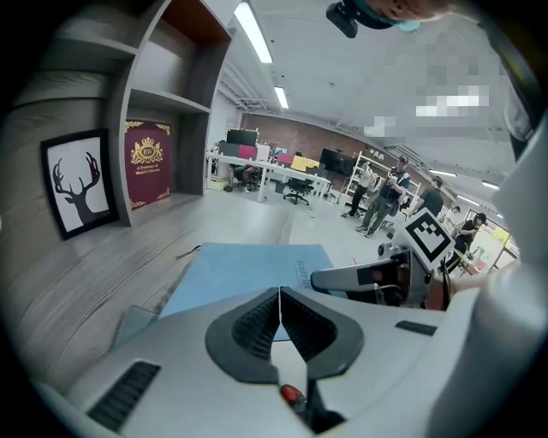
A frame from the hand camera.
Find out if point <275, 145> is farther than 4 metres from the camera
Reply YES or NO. NO
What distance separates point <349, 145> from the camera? 3.90 metres
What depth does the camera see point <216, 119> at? 3.17 metres
